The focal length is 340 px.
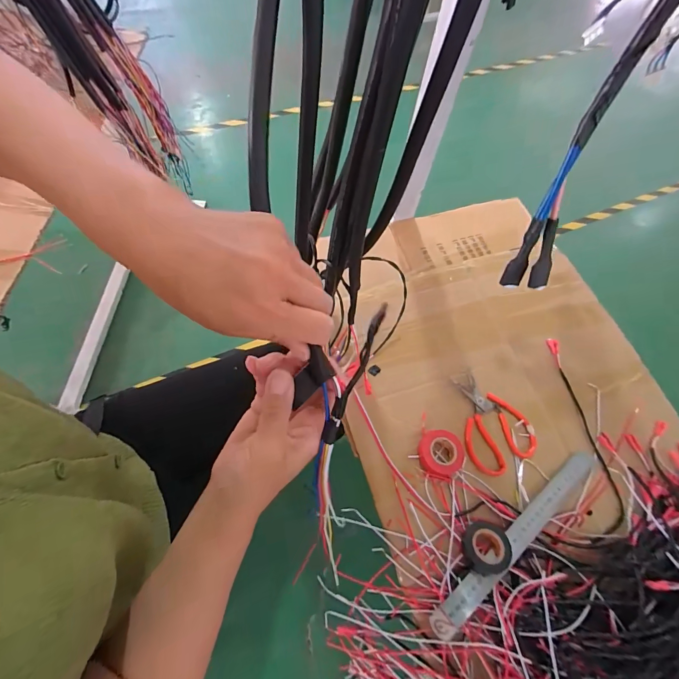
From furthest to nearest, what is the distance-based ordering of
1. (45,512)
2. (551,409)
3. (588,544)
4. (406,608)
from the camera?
(551,409) → (588,544) → (406,608) → (45,512)

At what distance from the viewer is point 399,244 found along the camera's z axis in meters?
0.652

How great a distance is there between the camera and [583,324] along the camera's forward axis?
0.586 meters

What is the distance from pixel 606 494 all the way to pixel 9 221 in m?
1.071

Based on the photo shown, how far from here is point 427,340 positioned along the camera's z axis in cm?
55.9

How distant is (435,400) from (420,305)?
164 mm

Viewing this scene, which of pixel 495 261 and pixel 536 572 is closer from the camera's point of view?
pixel 536 572

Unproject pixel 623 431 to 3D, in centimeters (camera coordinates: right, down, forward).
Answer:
(42.2, 13.6, 51.0)

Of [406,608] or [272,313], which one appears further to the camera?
[406,608]

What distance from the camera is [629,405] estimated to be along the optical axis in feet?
1.727

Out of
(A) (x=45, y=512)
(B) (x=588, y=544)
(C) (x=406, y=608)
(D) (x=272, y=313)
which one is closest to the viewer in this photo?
(D) (x=272, y=313)

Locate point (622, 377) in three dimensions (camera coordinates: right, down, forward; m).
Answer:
(0.452, 0.061, 0.546)

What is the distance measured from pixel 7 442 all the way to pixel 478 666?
498 mm

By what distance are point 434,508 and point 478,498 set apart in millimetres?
64

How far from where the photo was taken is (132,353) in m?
1.161

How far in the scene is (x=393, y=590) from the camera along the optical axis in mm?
414

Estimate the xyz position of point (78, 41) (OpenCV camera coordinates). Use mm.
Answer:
(-588, -672, 772)

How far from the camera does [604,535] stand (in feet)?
1.488

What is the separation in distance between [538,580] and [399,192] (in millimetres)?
473

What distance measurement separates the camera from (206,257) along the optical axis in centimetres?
19.0

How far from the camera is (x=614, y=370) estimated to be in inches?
21.67

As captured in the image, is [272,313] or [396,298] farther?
[396,298]

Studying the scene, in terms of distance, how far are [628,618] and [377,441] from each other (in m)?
0.364
